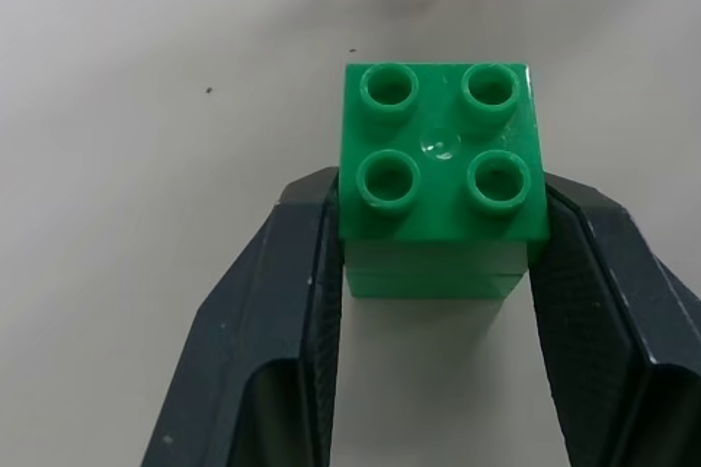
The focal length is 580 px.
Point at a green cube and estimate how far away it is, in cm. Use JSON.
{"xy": [444, 220], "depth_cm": 8.3}
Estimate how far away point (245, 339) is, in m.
0.062
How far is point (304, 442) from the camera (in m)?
0.067
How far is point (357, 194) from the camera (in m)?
0.085
